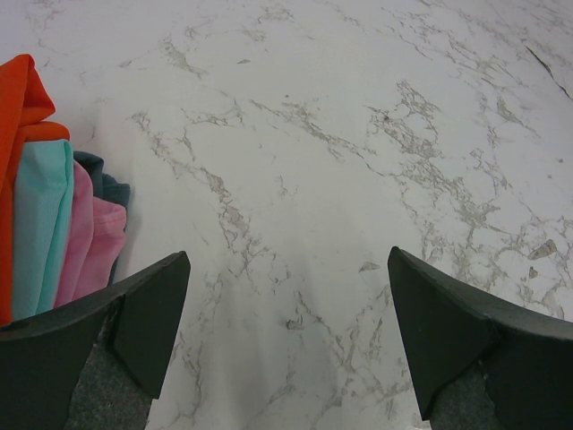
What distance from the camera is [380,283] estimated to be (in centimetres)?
22.7

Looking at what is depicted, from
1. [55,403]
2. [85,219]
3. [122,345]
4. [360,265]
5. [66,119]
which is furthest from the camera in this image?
[66,119]

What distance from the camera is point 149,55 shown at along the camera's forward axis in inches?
13.14

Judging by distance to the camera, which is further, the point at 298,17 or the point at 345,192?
the point at 298,17

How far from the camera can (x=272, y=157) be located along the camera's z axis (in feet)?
0.91

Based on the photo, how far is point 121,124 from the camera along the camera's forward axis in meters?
0.29

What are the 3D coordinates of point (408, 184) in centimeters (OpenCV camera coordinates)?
(8.9, -2.4, 26.8)

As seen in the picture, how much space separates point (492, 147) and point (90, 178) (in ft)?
0.99

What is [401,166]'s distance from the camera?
10.91 inches

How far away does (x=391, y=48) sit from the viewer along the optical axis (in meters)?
0.35

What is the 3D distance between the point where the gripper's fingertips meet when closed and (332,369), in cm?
8.9

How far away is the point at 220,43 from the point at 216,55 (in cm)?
2.0

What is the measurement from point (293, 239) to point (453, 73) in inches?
9.43

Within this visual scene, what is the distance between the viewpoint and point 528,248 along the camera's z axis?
0.24m

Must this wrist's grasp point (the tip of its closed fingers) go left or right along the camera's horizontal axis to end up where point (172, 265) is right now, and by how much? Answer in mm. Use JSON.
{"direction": "left", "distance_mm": 42}

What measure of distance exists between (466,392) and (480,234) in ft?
0.63

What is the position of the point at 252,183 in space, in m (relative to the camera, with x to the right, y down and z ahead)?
(-0.030, -0.025, 0.264)

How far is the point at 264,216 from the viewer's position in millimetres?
249

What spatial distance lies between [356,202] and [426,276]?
5.95 inches

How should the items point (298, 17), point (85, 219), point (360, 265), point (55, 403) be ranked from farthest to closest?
point (298, 17), point (360, 265), point (85, 219), point (55, 403)

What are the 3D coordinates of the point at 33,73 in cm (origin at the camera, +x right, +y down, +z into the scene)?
(-15.9, -8.8, 21.5)

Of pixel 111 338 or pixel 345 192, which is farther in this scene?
pixel 345 192

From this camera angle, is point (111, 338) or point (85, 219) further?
point (85, 219)

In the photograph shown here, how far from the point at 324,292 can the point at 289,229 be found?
50 mm

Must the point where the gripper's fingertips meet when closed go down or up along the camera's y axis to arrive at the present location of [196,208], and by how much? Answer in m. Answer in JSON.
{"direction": "up", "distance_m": 0.024}

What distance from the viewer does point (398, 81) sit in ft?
1.07

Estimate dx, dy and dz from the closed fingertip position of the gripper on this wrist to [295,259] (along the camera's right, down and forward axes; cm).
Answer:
(0.4, 1.0, 8.5)
